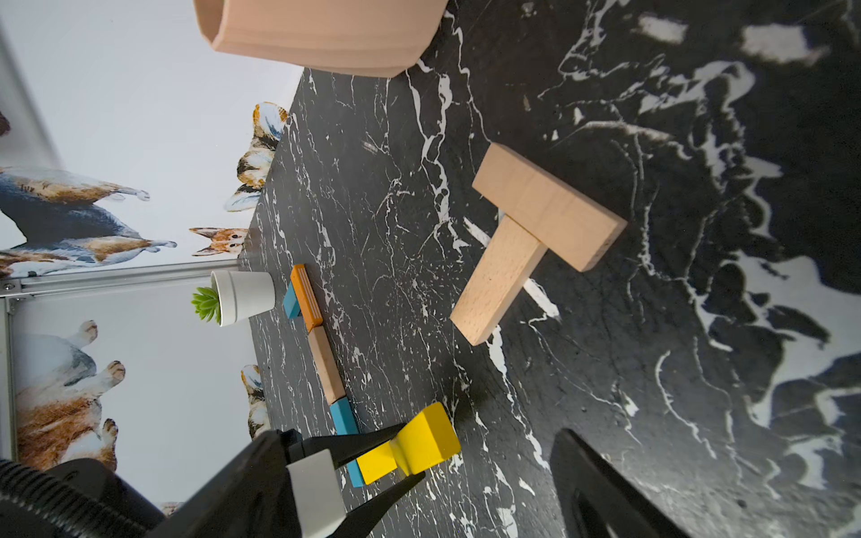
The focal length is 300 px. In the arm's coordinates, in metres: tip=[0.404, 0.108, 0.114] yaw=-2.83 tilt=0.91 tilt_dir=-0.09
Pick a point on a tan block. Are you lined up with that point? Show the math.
Tan block: pixel (557, 214)
Going straight down, the gripper lands at: (566, 355)
Gap right in the image ≈ -0.002 m
Gap up in the image ≈ 0.069 m
Image right, in the arm's axes = (cos(yaw), sin(yaw)) = (cos(-2.83), sin(-2.83)) = (-0.952, -0.307)
Image up, in the arm's axes = (-sin(yaw), cos(yaw)) = (0.307, -0.952)
Move = gap right × image right + gap up × image up = -0.002 × (-0.952, -0.307) + 0.069 × (0.307, -0.952) = (0.023, -0.065) m
New position = tip + move = (0.404, 0.108) + (0.023, -0.065) = (0.427, 0.043) m
Length of the move = √(0.023² + (-0.065)²) = 0.069 m
Lined up (within 0.02 m)? 0.069 ≥ 0.02, so no
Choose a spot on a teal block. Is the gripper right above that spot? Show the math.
Teal block: pixel (342, 411)
Going straight down, the gripper lands at: (566, 355)
Gap right in the image ≈ -0.248 m
Gap up in the image ≈ -0.144 m
Image right, in the arm's axes = (cos(yaw), sin(yaw)) = (cos(-2.83), sin(-2.83)) = (-0.952, -0.307)
Image up, in the arm's axes = (-sin(yaw), cos(yaw)) = (0.307, -0.952)
Move = gap right × image right + gap up × image up = -0.248 × (-0.952, -0.307) + (-0.144) × (0.307, -0.952) = (0.192, 0.213) m
New position = tip + move = (0.404, 0.108) + (0.192, 0.213) = (0.596, 0.321) m
Length of the move = √(0.192² + 0.213²) = 0.287 m
Lined up (within 0.02 m)? 0.287 ≥ 0.02, so no
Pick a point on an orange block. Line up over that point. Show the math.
Orange block: pixel (312, 316)
Going straight down, the gripper lands at: (566, 355)
Gap right in the image ≈ -0.322 m
Gap up in the image ≈ -0.051 m (as if seen from straight overhead; perspective puts the point's pixel above the landing spot)
Image right, in the arm's axes = (cos(yaw), sin(yaw)) = (cos(-2.83), sin(-2.83)) = (-0.952, -0.307)
Image up, in the arm's axes = (-sin(yaw), cos(yaw)) = (0.307, -0.952)
Move = gap right × image right + gap up × image up = -0.322 × (-0.952, -0.307) + (-0.051) × (0.307, -0.952) = (0.291, 0.147) m
New position = tip + move = (0.404, 0.108) + (0.291, 0.147) = (0.695, 0.255) m
Length of the move = √(0.291² + 0.147²) = 0.326 m
Lined up already (within 0.02 m)? 0.326 ≥ 0.02, so no
